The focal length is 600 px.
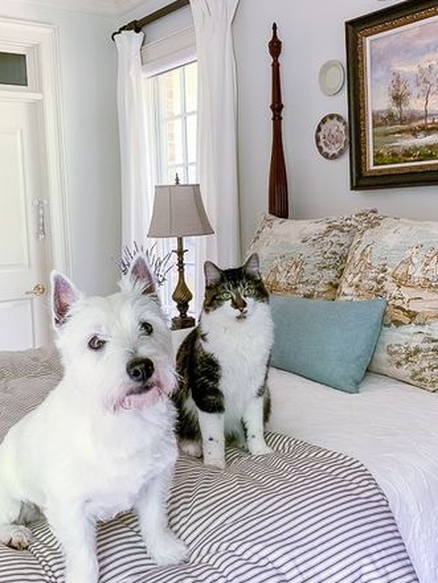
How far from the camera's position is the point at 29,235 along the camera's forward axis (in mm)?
4058

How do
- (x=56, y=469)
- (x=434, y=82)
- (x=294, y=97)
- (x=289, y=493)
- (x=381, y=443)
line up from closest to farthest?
(x=56, y=469) < (x=289, y=493) < (x=381, y=443) < (x=434, y=82) < (x=294, y=97)

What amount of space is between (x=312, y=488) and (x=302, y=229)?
4.18ft

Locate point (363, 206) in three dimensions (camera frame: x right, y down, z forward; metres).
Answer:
(0.65, -0.38, 2.67)

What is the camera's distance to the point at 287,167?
9.92 feet

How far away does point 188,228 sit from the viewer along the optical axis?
290 cm

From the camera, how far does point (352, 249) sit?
2028 millimetres

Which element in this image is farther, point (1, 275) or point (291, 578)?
point (1, 275)

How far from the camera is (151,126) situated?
4101 millimetres

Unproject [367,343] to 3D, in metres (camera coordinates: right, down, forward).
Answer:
(0.43, 0.15, 1.76)

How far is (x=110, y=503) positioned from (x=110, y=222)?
351 cm

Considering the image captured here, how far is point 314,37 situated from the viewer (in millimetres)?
2804

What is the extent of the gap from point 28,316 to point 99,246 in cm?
70

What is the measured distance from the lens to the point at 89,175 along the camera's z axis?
4.16 m

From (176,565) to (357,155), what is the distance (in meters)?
2.06

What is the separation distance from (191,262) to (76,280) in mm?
833

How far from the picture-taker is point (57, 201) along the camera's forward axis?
13.2 ft

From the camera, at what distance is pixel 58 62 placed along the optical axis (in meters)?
3.96

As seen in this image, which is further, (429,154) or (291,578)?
(429,154)

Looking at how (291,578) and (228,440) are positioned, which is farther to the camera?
(228,440)

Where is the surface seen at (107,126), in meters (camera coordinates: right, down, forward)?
(-0.80, -1.19, 4.23)

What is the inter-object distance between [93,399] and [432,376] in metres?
1.09

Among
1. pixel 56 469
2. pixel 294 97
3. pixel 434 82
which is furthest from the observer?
pixel 294 97
